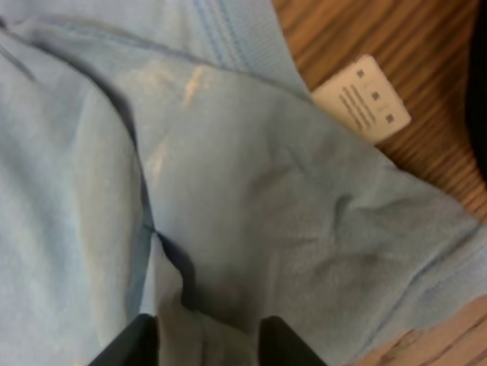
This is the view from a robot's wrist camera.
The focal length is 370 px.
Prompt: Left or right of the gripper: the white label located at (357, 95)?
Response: Right!

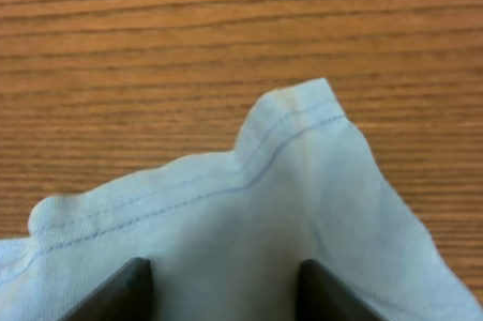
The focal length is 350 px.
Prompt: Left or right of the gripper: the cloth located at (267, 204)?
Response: Right!

